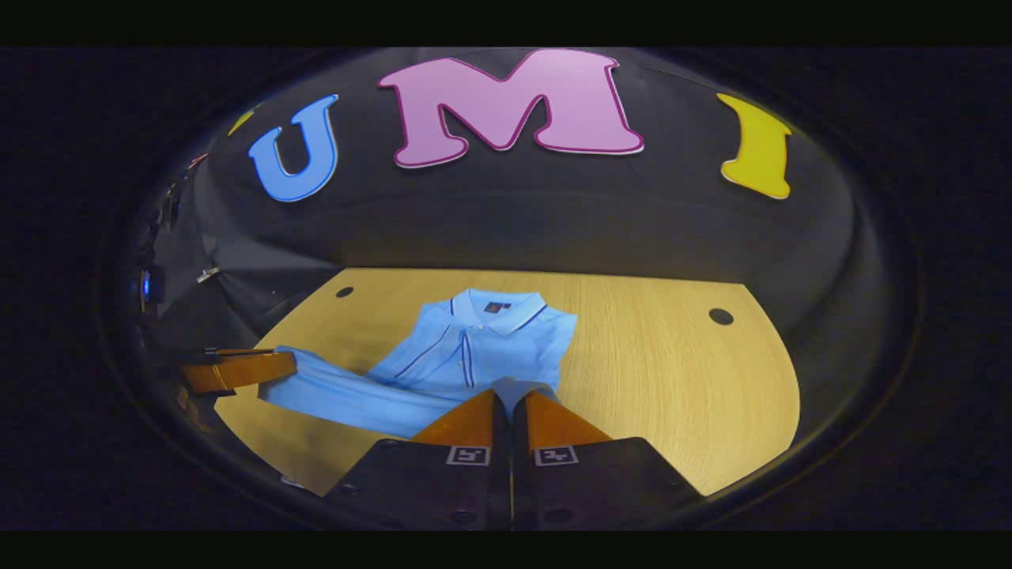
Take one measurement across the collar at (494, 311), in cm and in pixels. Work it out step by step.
Physical size ≈ 16.9 cm
Edge pixels: (451, 309), (537, 314)
Size in the image = √((537 − 451)² + (314 − 309)²) = 86 px
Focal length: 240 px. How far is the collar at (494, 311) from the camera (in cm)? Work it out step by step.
Depth = focal length × physical size ÷ size in the image = 240 × 16.9 ÷ 86 = 47.2 cm
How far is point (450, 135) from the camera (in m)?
0.263
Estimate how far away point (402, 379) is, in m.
0.333
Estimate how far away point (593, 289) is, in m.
0.494
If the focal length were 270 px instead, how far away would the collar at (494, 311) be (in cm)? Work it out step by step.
Depth = focal length × physical size ÷ size in the image = 270 × 16.9 ÷ 86 = 53.1 cm
